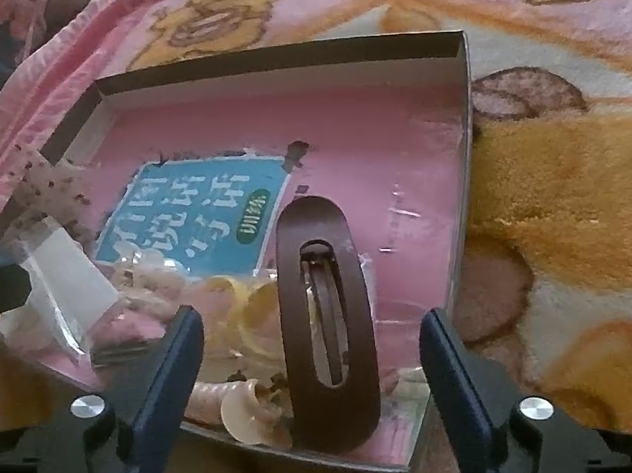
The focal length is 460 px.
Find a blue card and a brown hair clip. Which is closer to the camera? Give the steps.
Blue card: pixel (201, 210), depth ≈ 26.1 cm
Brown hair clip: pixel (338, 392), depth ≈ 15.0 cm
Depths: 15.0 < 26.1
Closer: brown hair clip
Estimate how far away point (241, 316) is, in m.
0.190
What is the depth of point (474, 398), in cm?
7.9
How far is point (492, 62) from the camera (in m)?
0.272
